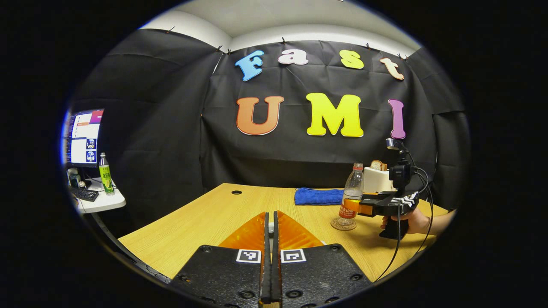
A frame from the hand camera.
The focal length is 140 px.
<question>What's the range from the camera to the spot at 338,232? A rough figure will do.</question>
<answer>about 0.30 meters</answer>
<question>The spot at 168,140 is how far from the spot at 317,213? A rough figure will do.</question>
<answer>about 0.87 meters</answer>
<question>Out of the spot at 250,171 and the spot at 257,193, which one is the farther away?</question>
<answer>the spot at 250,171</answer>
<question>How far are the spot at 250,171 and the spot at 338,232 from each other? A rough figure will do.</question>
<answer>about 0.61 meters</answer>
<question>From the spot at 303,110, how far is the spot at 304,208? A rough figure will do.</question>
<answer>about 0.60 meters</answer>
